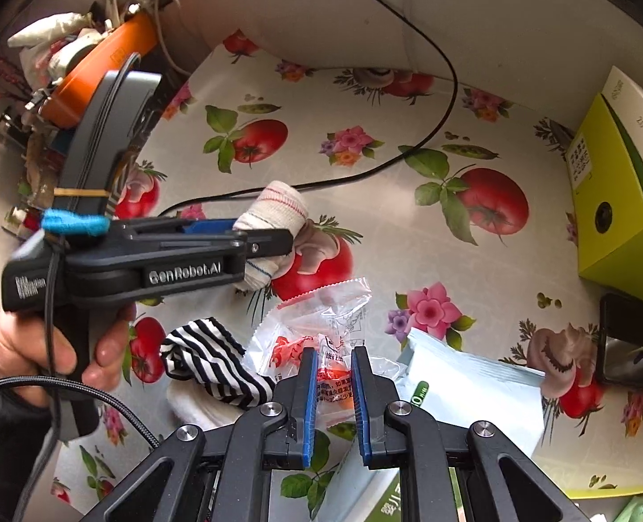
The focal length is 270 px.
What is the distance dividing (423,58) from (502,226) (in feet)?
0.686

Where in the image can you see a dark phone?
(638,343)

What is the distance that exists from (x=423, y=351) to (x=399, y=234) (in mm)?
100

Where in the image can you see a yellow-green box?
(620, 196)

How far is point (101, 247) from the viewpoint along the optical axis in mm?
84

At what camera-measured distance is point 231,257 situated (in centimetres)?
12.3

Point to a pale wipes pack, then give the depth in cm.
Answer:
(465,383), 10.9 cm

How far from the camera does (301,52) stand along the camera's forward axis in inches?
11.40

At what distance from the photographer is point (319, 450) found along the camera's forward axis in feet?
0.522

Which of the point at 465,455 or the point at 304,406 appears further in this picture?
the point at 304,406

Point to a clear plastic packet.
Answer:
[327,312]

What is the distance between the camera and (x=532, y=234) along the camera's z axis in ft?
0.574

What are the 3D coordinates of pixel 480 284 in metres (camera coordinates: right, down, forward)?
(0.115, 0.015, 0.174)

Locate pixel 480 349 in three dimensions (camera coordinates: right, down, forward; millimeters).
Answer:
(109, 58, 158)

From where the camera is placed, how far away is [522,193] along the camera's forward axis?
18.9 centimetres

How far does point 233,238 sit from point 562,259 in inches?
9.61

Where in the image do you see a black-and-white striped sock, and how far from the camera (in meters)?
[216,365], 0.162 meters

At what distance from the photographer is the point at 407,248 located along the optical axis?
19.8 centimetres

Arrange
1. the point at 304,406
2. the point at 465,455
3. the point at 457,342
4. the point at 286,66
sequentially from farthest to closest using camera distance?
the point at 286,66 → the point at 457,342 → the point at 304,406 → the point at 465,455

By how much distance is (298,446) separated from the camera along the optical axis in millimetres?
63

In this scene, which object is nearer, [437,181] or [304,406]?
[304,406]

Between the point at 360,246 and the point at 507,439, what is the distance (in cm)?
16.8
